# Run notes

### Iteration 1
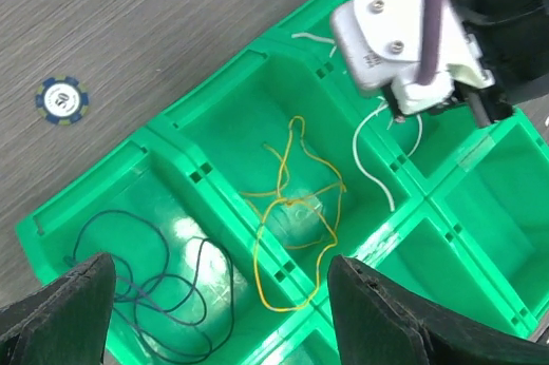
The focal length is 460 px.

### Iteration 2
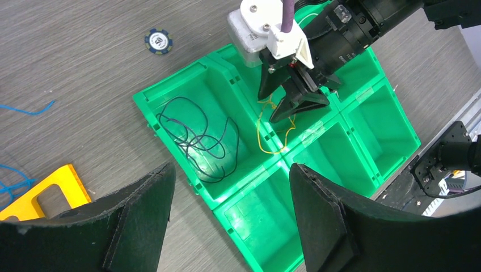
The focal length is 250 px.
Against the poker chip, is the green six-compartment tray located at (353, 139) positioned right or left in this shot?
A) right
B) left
A
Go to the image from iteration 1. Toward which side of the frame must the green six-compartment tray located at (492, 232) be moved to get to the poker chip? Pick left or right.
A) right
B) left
B
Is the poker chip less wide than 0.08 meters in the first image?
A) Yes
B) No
A
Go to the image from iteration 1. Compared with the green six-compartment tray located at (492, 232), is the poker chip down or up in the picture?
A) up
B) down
A
